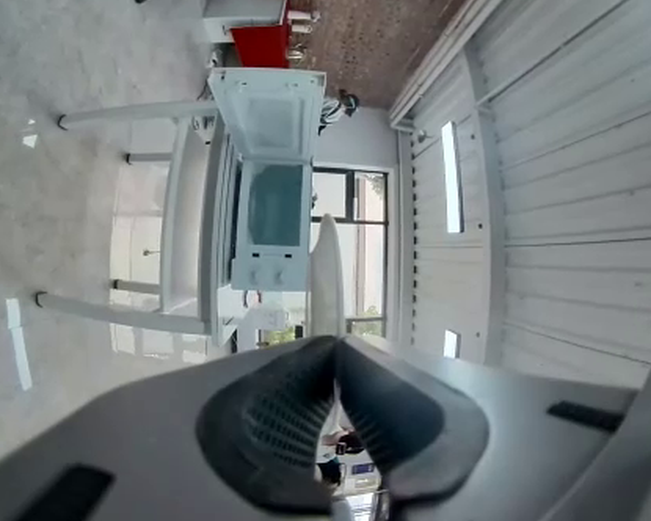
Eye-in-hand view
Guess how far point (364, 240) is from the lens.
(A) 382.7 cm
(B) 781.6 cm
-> A
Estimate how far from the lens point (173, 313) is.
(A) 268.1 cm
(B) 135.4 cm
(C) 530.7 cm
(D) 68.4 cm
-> D
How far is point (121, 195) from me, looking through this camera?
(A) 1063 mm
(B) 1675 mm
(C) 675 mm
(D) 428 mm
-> A
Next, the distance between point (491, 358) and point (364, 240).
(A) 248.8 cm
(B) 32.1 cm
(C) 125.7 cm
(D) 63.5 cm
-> A
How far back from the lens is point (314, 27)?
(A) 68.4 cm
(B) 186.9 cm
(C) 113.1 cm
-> B
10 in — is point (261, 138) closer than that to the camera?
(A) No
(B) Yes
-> A
